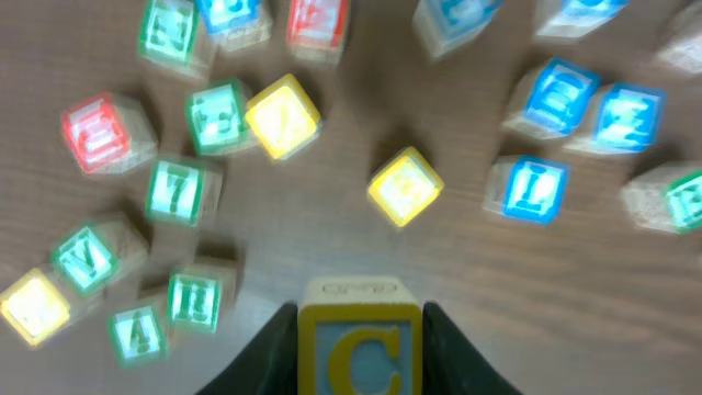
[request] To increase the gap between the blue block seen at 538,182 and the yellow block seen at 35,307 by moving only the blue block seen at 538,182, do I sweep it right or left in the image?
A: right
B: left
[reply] A
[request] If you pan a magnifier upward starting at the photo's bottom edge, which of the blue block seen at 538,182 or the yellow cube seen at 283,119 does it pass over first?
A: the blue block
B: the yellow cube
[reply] A
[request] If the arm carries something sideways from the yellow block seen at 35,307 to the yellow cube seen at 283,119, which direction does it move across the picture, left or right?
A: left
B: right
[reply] B
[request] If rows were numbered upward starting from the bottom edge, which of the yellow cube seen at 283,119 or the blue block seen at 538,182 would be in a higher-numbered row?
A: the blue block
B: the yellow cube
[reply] B
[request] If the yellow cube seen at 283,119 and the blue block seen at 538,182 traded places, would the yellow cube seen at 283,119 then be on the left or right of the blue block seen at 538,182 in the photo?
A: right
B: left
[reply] A
